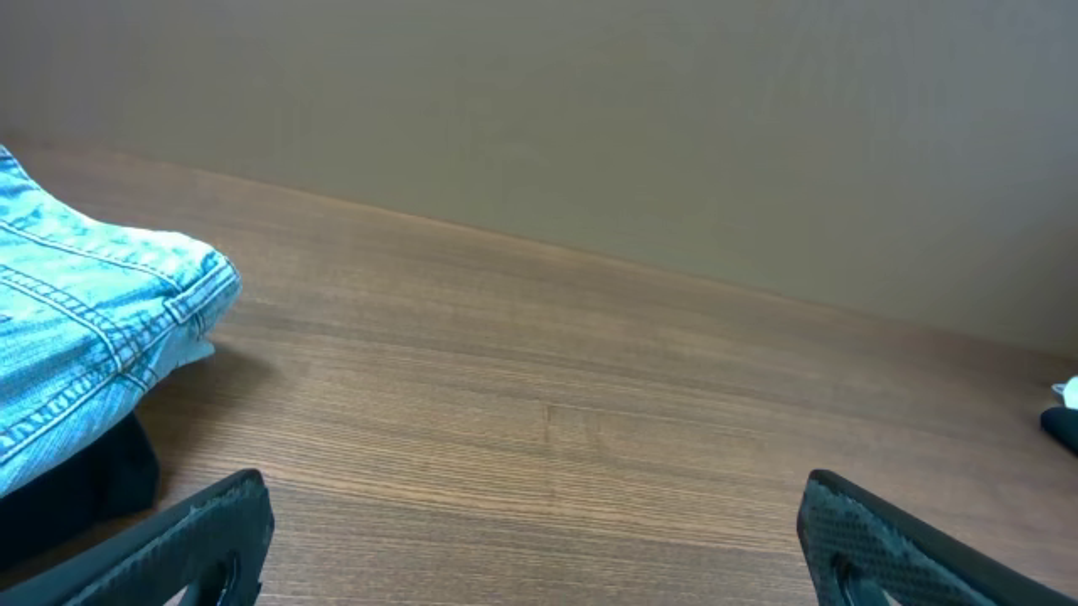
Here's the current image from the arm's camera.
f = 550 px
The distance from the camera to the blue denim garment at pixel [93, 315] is 24.4 centimetres.
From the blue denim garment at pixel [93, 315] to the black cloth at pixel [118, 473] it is 7.2 centimetres.
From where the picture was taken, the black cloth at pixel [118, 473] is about 23.6 centimetres away.
